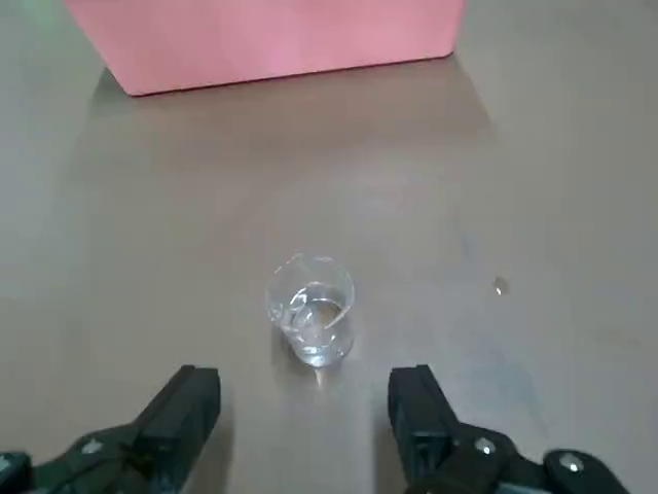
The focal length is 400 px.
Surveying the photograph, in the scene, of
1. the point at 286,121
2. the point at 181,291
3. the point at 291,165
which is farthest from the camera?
the point at 286,121

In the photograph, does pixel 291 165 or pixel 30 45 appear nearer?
pixel 291 165

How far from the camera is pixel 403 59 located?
34.7 cm

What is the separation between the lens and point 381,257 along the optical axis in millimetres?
235

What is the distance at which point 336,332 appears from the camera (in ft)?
0.69

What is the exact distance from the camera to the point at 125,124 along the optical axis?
0.34 meters

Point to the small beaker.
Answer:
[314, 314]

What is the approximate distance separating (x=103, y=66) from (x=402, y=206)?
13.79 inches

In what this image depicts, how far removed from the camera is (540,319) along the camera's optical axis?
0.670ft

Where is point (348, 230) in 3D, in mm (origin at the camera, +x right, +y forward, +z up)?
(10, 249, 13)

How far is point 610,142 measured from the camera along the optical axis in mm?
273

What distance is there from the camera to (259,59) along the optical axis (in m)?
0.34

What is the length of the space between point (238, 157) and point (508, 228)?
0.20 metres

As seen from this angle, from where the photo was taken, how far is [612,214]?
238mm

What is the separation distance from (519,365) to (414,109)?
0.682 feet

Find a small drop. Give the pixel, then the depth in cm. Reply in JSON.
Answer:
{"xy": [500, 284], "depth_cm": 21.8}

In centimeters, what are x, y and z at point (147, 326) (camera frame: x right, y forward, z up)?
(-10.4, 22.3, -4.2)

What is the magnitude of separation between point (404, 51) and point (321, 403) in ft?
0.97

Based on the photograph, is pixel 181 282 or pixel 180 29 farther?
pixel 180 29
